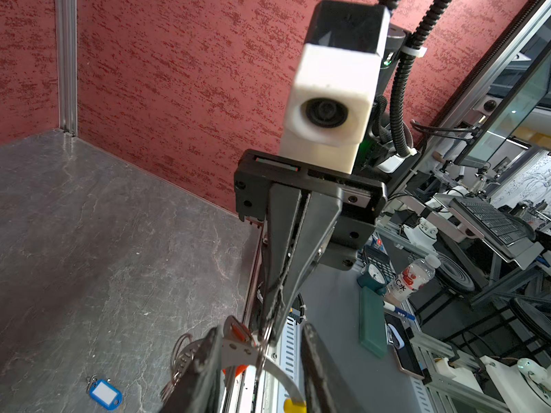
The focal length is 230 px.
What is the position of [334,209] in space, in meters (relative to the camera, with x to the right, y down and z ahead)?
(0.034, 0.002, 0.140)

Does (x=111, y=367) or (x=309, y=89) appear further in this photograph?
(x=111, y=367)

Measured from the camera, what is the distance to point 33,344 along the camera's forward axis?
12.97 inches

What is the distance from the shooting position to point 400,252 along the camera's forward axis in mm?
1239

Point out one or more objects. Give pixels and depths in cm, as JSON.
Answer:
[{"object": "blue key", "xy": [105, 393], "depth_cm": 32.8}]

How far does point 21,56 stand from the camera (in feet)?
1.737

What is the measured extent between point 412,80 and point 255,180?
0.655m

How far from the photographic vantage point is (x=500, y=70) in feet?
1.876

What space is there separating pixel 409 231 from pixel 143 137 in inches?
52.34

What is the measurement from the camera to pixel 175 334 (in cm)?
43.3

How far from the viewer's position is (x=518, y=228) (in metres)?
0.669

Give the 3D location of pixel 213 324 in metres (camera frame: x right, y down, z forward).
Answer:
(-0.132, 0.231, 0.483)

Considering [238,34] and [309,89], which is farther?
[238,34]

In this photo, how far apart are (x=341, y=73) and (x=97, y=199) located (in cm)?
67.9

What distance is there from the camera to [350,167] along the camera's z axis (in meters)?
0.157

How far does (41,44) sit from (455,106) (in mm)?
1079

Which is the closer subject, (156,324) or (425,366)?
(156,324)

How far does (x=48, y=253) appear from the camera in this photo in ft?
1.391
